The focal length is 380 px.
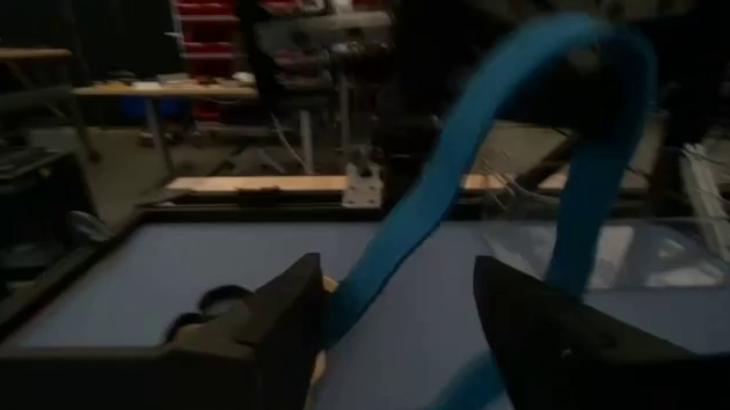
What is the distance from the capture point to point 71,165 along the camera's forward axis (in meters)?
1.954

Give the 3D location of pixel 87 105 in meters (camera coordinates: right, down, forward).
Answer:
(-2.761, -0.986, 3.733)

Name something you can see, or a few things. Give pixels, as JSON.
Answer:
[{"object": "hanging band", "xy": [459, 149]}]

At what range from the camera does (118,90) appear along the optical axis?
8.136ft

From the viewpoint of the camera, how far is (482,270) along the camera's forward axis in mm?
100

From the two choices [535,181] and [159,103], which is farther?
[159,103]

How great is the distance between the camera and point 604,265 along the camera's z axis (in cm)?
40.6

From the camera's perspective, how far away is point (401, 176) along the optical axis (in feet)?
1.649

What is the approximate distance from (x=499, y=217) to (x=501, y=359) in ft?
1.449

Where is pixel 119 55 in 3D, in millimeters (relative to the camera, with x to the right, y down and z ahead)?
(-2218, -1359, 3400)

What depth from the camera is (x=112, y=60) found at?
3406mm

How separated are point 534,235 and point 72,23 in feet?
14.432

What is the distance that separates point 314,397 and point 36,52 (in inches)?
155.76

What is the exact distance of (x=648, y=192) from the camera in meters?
0.514

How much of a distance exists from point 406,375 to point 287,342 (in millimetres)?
238

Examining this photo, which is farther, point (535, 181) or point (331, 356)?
point (535, 181)

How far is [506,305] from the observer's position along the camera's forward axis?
0.086 meters

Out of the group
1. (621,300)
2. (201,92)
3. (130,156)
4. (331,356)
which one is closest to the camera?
(331,356)
